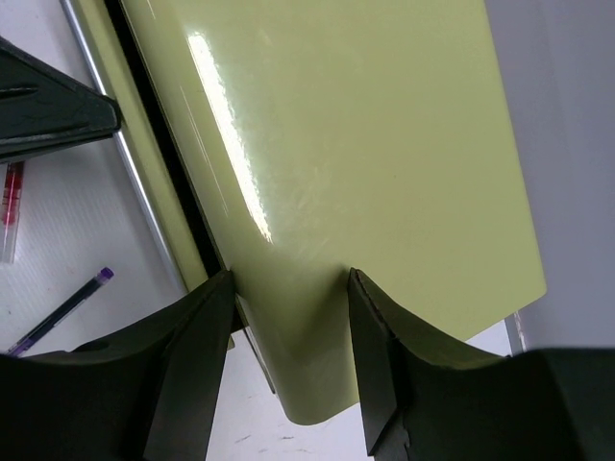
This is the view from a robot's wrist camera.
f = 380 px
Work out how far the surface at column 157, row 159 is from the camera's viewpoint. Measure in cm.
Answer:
17.5 centimetres
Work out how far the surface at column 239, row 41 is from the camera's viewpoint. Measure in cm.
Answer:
12.8 centimetres
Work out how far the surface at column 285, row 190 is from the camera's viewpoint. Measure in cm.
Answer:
13.8 centimetres
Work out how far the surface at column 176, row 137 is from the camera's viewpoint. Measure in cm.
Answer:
13.2 centimetres
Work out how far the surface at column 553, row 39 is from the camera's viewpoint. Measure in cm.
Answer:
31.3 centimetres
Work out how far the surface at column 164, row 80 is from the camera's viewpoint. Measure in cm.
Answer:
12.6 centimetres
